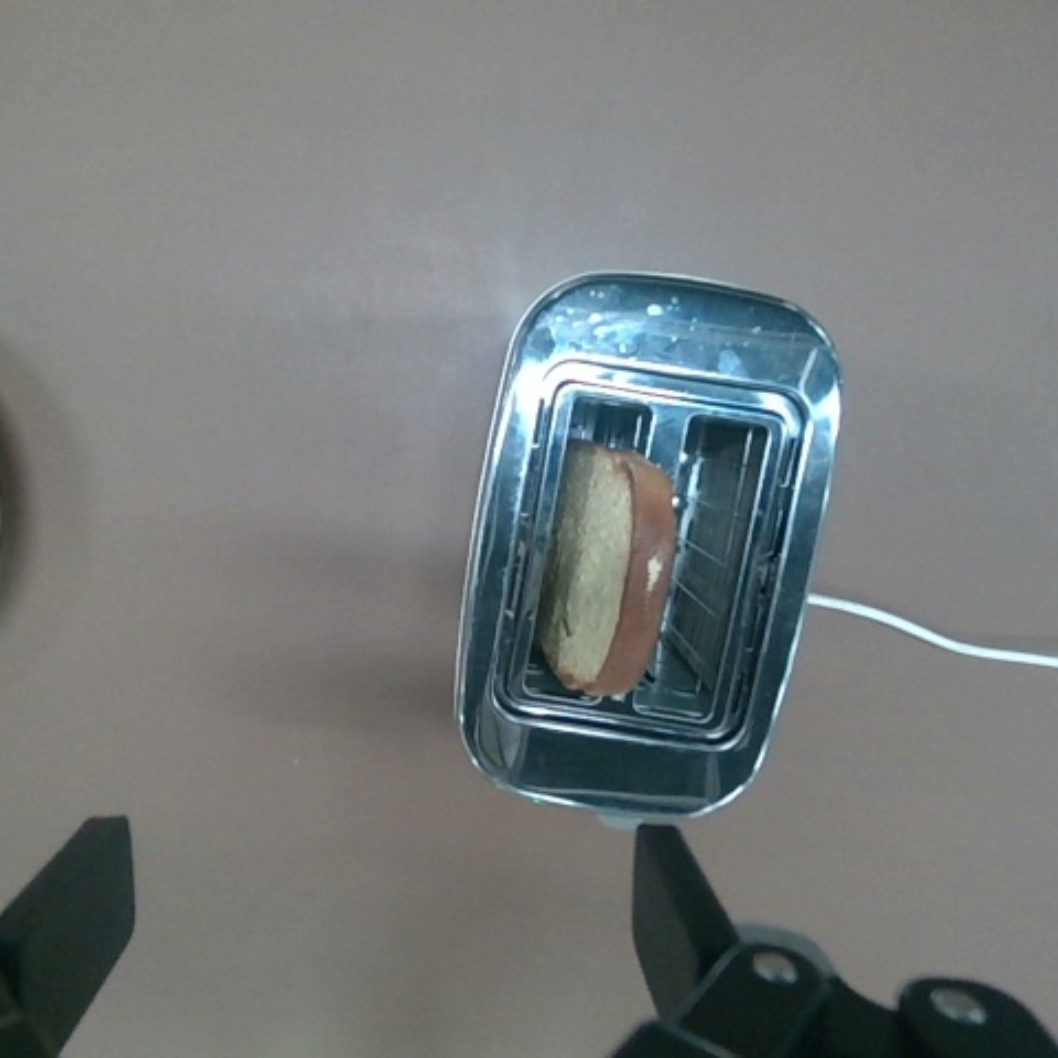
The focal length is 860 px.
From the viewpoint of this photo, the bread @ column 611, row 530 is 0.36 meters away.
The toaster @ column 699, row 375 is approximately 0.16 meters in width.
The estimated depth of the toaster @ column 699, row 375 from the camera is 0.37 meters.
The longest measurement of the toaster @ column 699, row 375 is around 0.25 meters.
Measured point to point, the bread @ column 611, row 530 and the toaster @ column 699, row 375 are 0.08 meters apart.
